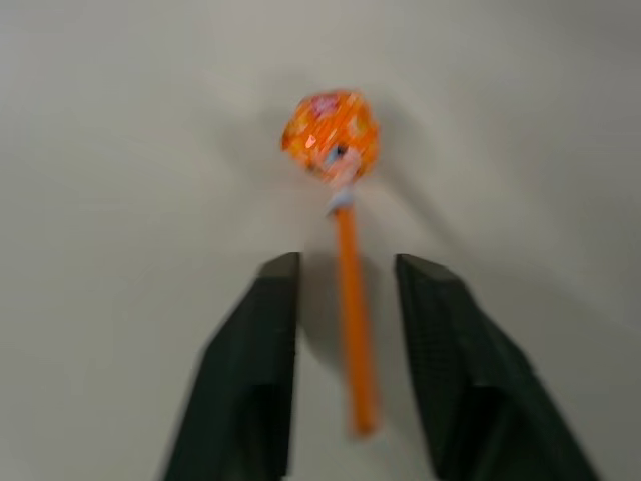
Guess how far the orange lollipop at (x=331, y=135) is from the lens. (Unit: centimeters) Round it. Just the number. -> 10
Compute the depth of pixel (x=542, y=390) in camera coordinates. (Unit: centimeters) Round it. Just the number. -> 7
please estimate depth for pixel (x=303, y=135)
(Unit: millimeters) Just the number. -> 101
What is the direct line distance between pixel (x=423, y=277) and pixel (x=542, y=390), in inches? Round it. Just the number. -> 1
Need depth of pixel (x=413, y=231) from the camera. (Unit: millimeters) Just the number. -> 109
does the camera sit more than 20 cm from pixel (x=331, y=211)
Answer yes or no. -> No
